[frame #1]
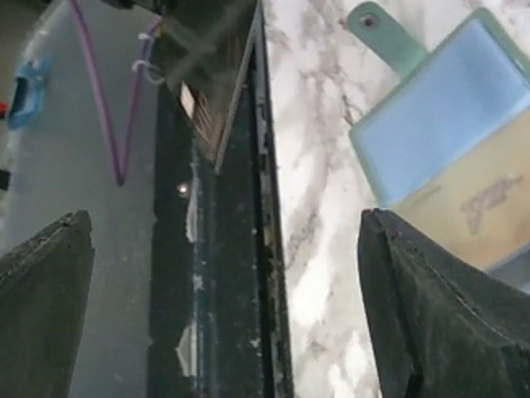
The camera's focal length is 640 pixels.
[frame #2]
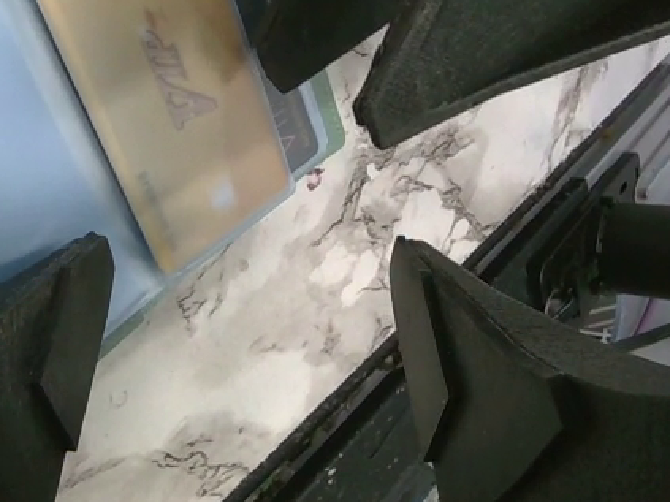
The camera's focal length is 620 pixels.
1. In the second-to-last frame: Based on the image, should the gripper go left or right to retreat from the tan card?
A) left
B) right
A) left
